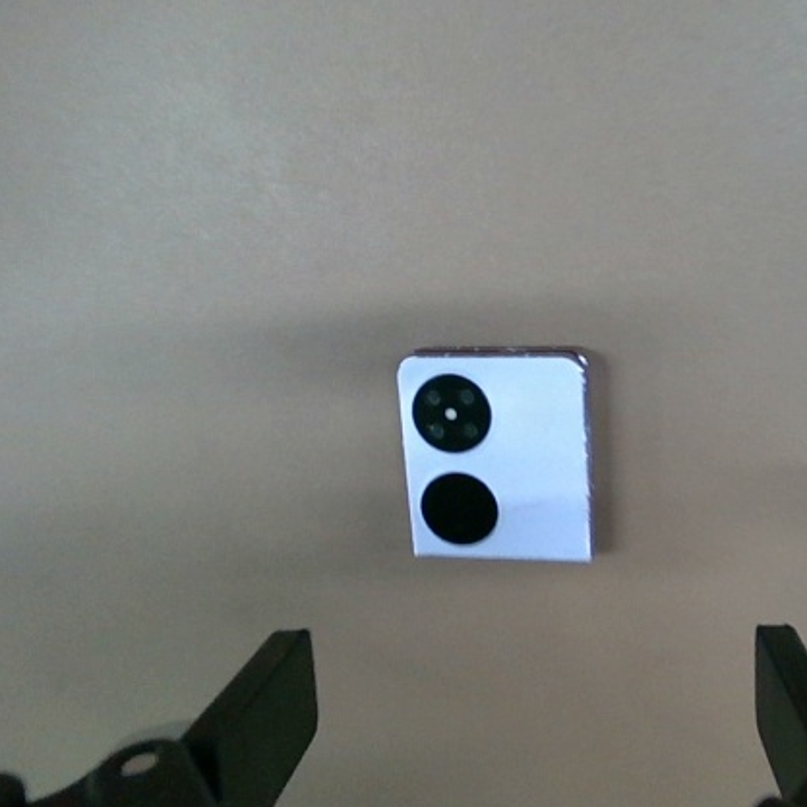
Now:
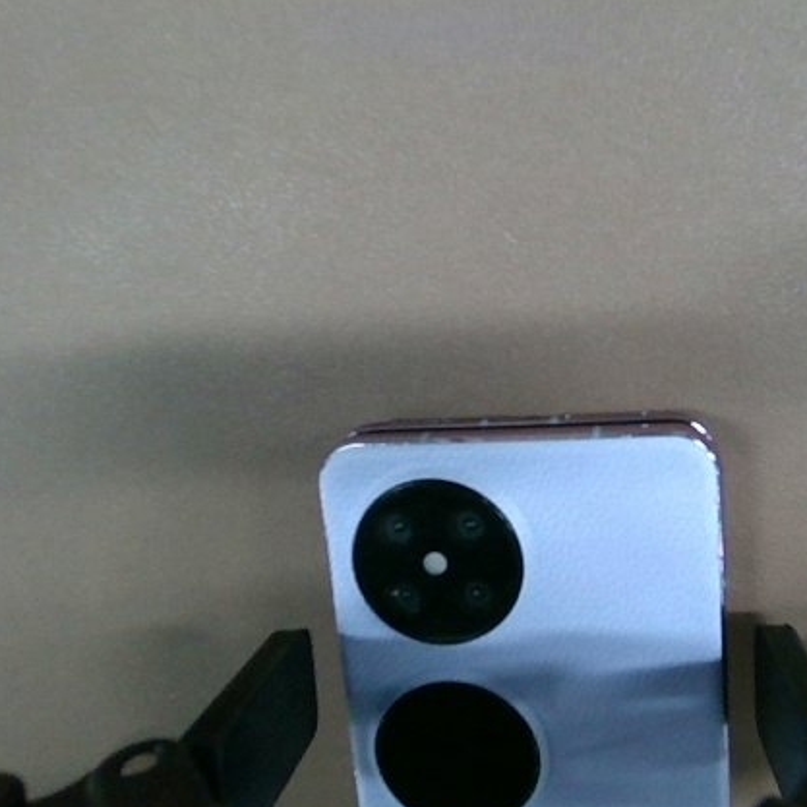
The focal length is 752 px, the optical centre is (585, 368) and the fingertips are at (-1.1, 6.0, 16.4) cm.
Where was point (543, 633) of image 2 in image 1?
[499, 451]
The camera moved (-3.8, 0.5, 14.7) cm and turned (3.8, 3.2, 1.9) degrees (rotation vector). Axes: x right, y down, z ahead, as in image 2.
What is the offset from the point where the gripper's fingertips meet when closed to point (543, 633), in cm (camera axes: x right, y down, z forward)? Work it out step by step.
Match in image 1: (499, 451)
Lens distortion: small
Without the rotation = (499, 451) rotated by (-3.8, -3.2, -1.9) degrees = (459, 506)
Shift in y = 506 - 633 = -127 px
Pixels from centre = 506 - 368 = 138 px
Depth = (focal length * move down - pixels from centre * move ahead) / shift = (752 * 0.5 - 138 * 14.7) / (-127) = (376 - 2028.6) / (-127) = -1652.6 / (-127) = 13.0 cm
Right of the camera = (x - centre x) * depth / focal length = (543 - 585) * 13.0 / 752 = -0.7 cm
Down from the camera = (y - centre y) * depth / focal length = (633 - 368) * 13.0 / 752 = 4.6 cm
Offset = (right, down, depth) - fingertips = (-0.7, 4.6, 13.0) - (-1.1, 6.0, 16.4) = (0.4, -1.4, -3.4) cm
Is that point where the fingertips would close? maybe
